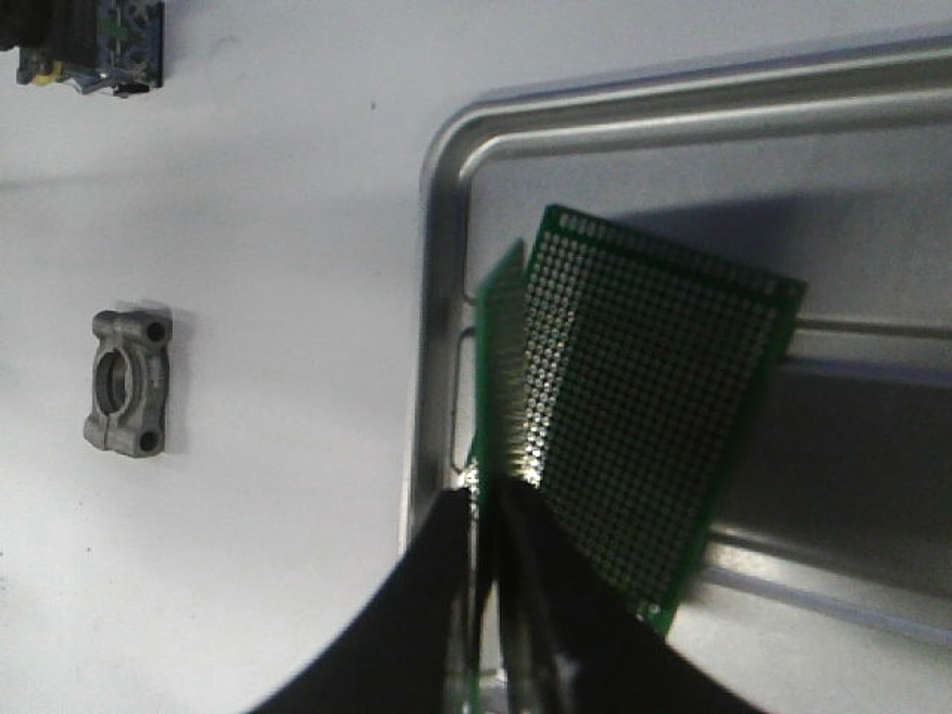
Is the claw right of the tray at [442, 298]? (yes/no) Answer: yes
Which way, closer to the camera or farther from it, must the tray at [442, 298] be carried to arrive at the green circuit board at [505, 403]? Answer: closer
